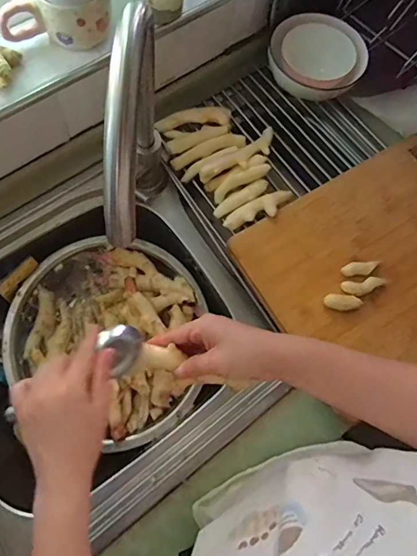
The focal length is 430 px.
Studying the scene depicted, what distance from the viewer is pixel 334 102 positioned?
2.337 feet

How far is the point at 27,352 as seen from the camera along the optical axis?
0.640 m

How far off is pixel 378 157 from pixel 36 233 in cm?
53.3

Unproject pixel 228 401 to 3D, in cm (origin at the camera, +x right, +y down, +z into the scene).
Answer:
(2.2, 15.3, 60.0)

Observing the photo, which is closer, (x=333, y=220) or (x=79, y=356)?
(x=79, y=356)

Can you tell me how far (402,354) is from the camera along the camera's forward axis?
2.012ft

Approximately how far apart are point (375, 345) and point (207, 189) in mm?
309

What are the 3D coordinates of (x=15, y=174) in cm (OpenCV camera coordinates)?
(-28.5, -15.3, 59.1)

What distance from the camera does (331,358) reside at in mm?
431

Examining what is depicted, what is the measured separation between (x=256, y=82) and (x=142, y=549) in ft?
2.227

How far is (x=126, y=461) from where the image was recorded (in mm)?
631

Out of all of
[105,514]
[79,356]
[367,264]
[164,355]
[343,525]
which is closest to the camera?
[343,525]

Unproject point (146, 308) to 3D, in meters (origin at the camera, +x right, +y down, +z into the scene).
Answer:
(-0.091, 0.040, 0.629)

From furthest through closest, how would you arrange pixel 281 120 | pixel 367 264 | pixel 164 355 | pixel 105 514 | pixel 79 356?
pixel 281 120 → pixel 367 264 → pixel 105 514 → pixel 164 355 → pixel 79 356

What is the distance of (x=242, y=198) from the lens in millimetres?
638

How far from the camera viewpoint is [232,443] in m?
0.590

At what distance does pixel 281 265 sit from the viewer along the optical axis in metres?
0.613

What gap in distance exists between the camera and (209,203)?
0.648 metres

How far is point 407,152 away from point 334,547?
0.556m

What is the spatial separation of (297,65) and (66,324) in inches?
22.29

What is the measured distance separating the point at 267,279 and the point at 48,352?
0.341m

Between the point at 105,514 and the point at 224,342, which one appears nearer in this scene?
the point at 224,342

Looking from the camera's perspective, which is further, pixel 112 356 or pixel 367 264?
pixel 367 264
